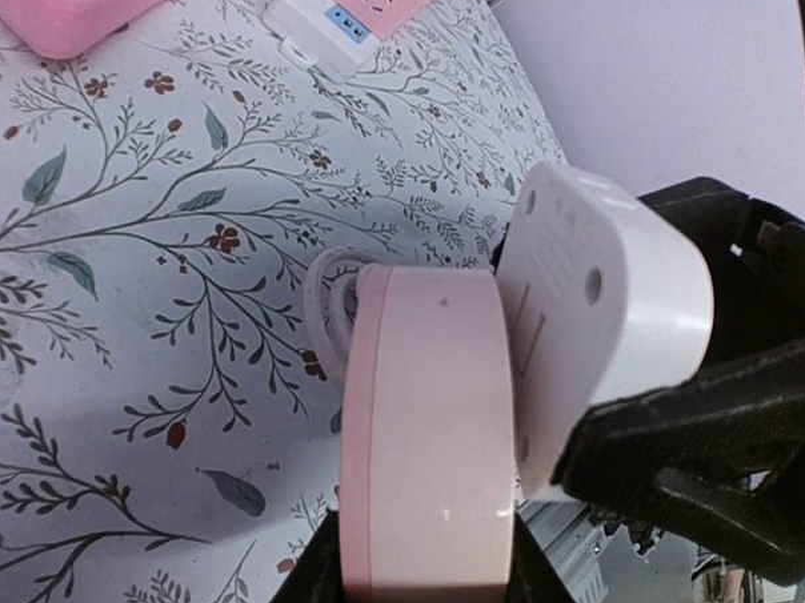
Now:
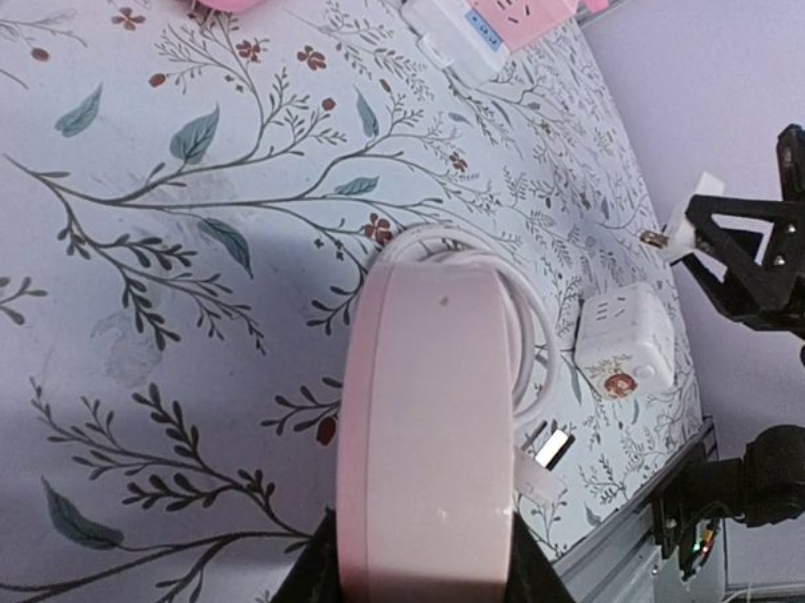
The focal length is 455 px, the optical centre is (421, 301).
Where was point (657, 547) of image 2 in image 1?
[597, 526]
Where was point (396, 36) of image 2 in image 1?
[255, 44]
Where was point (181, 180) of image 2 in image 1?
[32, 221]
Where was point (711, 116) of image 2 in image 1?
[628, 80]
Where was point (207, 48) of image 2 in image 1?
[56, 93]
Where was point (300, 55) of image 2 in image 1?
[148, 82]
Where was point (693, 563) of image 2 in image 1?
[651, 535]
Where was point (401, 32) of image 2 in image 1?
[262, 39]
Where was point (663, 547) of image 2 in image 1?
[605, 525]
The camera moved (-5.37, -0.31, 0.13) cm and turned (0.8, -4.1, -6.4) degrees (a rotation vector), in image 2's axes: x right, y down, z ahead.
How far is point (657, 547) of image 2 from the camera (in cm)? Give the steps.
In image 1: (597, 526)
Lens distortion: too large to triangulate
Depth ≈ 32.1 cm
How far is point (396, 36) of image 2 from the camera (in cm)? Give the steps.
In image 1: (255, 44)
Lens distortion: too large to triangulate
Depth ≈ 25.6 cm
